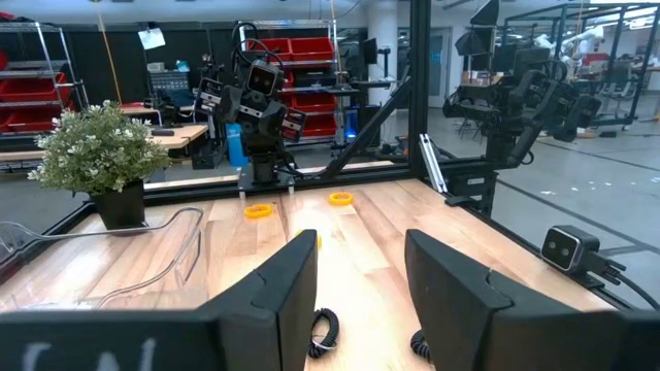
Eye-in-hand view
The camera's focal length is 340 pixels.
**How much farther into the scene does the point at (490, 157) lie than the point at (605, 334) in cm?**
82.6 cm

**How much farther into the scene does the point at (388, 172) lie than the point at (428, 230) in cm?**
26.5 cm

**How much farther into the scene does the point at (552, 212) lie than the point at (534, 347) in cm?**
243.9 cm

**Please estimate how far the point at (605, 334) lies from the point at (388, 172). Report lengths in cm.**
79.3 cm

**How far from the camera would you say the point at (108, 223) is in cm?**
60.2 cm

